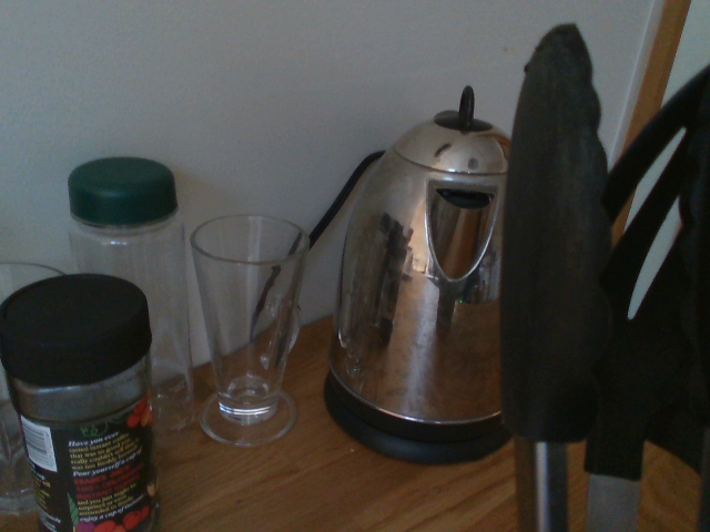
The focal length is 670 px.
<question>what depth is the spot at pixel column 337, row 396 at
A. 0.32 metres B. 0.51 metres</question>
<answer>B</answer>
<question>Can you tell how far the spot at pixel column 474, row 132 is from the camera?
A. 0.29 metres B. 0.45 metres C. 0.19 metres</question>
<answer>B</answer>
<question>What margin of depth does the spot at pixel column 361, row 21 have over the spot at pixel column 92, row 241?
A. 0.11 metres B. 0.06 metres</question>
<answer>A</answer>
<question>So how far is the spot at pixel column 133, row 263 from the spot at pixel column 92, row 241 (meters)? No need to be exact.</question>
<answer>0.03 metres</answer>
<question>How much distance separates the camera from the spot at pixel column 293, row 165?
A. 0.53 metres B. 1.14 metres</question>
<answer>A</answer>
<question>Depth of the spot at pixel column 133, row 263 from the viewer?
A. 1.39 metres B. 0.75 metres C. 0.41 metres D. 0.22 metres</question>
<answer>C</answer>
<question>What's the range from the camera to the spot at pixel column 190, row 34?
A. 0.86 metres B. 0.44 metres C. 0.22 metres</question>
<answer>B</answer>
